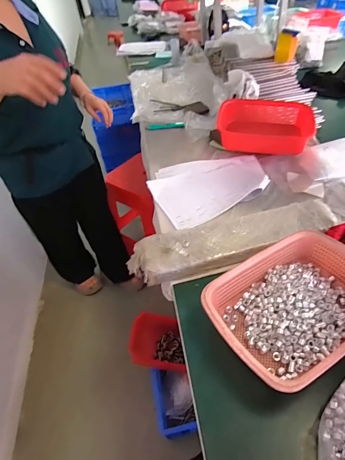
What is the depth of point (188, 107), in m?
1.167
